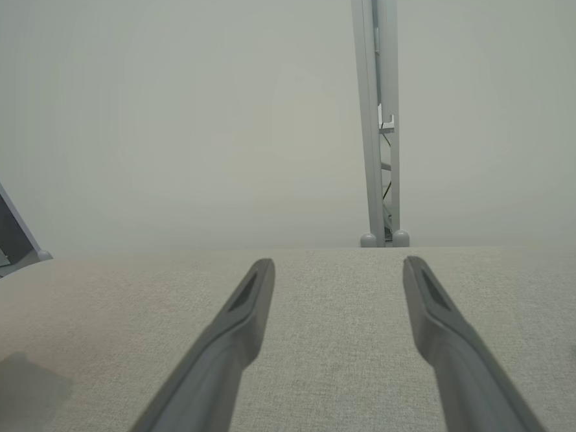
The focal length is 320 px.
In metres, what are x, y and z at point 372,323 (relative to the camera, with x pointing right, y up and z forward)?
(0.083, -0.107, 0.301)

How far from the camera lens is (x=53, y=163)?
886 millimetres

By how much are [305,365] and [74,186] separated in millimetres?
867

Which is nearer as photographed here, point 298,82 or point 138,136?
point 298,82

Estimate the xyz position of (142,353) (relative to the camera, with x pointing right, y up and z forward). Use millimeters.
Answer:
(-145, -139, 331)

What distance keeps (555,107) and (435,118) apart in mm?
214

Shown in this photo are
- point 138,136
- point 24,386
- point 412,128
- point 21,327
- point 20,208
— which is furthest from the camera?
point 20,208

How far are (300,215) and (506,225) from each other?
0.470 meters

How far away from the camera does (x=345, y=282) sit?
1.242 ft

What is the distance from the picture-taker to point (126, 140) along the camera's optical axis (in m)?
0.807

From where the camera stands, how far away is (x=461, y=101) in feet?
1.892

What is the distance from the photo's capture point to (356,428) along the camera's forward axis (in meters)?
0.212

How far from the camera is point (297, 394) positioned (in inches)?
9.78

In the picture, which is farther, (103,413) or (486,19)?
(486,19)

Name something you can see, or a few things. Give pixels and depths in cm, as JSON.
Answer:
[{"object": "post", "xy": [378, 110], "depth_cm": 64.0}]

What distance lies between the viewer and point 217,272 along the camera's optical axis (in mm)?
463

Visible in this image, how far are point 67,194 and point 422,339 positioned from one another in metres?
1.044

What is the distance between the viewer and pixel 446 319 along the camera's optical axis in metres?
0.073
